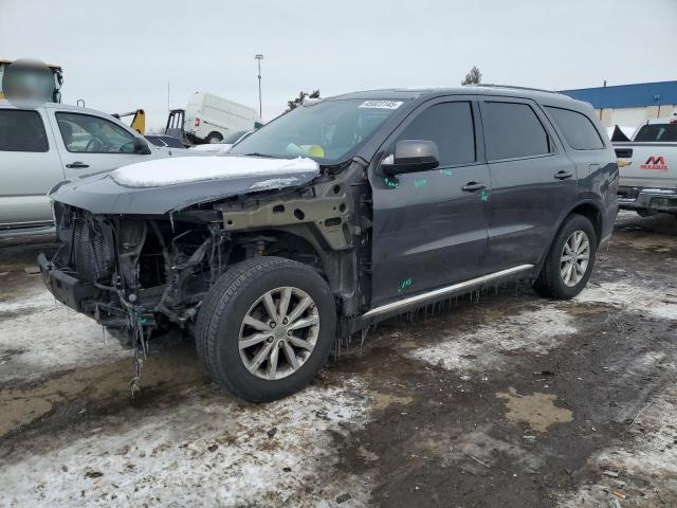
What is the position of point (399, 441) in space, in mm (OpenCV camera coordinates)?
(302, 931, 2754)

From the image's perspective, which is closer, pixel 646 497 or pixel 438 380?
pixel 646 497

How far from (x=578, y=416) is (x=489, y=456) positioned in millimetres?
711

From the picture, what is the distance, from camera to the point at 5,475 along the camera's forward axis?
8.04ft

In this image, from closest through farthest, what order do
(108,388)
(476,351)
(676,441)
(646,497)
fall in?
(646,497)
(676,441)
(108,388)
(476,351)

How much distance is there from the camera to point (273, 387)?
306 cm

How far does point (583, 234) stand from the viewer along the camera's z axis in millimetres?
5078

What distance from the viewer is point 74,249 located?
3.39 meters

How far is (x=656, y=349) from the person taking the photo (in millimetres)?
4008

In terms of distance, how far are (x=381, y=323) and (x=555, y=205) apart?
5.82 ft

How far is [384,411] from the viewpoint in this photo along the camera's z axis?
3.04 metres

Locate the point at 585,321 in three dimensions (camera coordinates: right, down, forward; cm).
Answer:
(205, 56, 461)

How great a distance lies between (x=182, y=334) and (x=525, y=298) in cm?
329

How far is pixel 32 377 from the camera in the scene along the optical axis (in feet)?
11.3

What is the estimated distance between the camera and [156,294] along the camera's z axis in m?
3.12

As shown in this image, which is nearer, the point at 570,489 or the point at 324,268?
the point at 570,489

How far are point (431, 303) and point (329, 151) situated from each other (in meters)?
1.28

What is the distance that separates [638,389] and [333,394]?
1852mm

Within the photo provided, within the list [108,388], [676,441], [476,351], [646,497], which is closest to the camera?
[646,497]

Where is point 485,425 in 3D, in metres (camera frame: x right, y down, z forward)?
(0.77, 0.90, 2.91)

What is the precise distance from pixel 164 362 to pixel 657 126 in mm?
9275

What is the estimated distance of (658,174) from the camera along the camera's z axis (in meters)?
8.02
